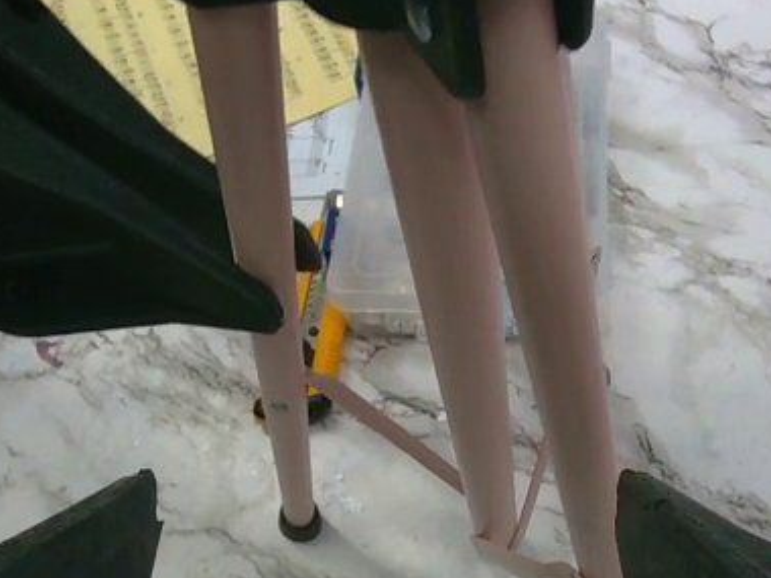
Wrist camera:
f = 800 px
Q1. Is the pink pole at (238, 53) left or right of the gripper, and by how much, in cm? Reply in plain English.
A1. Roughly 2.1 centimeters left for the pink pole at (238, 53).

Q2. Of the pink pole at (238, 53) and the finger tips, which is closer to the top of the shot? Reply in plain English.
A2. The pink pole at (238, 53) is nearer the top of the shot than the finger tips.

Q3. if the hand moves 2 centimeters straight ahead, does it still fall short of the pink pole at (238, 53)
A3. yes

